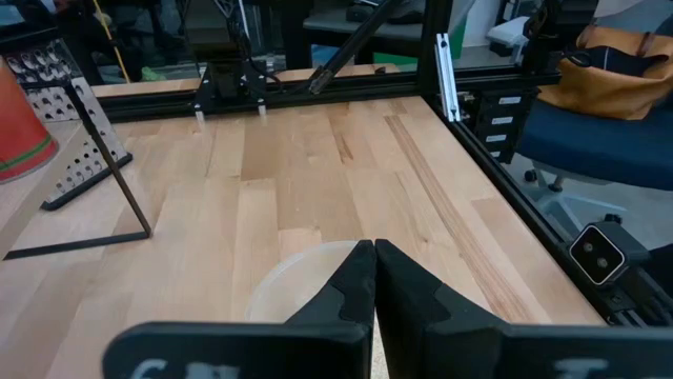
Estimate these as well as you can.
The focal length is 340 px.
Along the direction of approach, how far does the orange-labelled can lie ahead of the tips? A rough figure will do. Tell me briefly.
Roughly 5 inches ahead of the tips.
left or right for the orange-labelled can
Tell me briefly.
Left!
